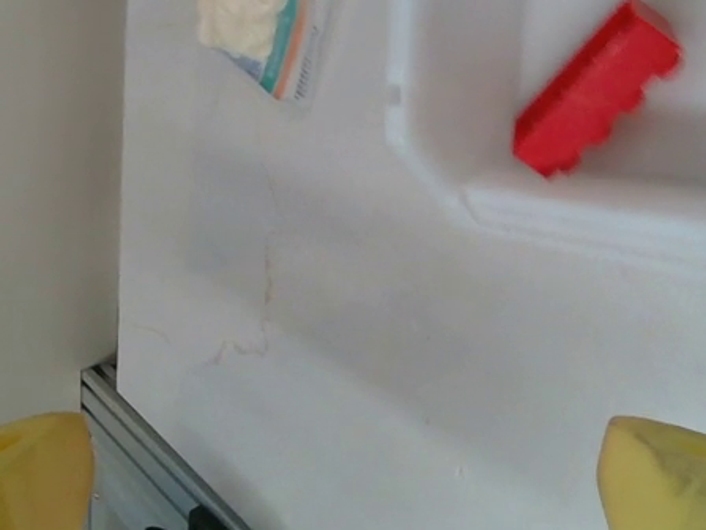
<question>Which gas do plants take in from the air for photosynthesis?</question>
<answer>Carbon dioxide</answer>
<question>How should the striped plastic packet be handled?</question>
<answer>Grip it gently so the packaging doesn't tear and the contents aren't crushed.</answer>
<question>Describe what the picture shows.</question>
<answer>Two yellow gripper fingers are open above a white surface, with a red block in a white container at the upper right and part of a plastic packet with coloured stripes at the top.</answer>
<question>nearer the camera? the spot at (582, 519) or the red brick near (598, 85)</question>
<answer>red brick near (598, 85)</answer>
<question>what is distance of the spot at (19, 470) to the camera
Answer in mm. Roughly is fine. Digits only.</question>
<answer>76</answer>
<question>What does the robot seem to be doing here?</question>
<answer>It may be picking up the red block from the white container or placing it there, though one photo can't show which.</answer>
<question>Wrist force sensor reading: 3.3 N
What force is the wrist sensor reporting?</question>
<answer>The wrist sensor is reporting 3.3 N.</answer>
